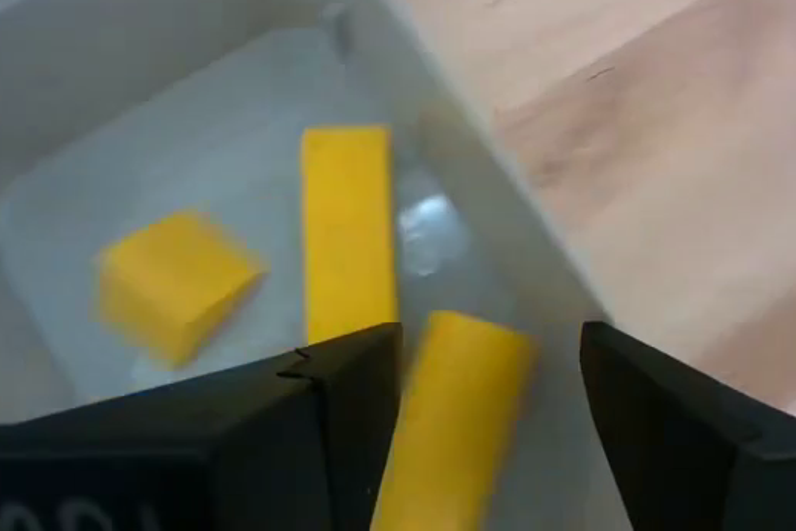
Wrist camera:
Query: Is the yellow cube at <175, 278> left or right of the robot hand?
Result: Pretty sure it's left.
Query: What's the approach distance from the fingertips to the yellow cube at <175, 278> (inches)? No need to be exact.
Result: 1 inch along the approach axis.
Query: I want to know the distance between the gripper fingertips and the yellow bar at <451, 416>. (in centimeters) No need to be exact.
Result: About 2 centimeters straight-line.
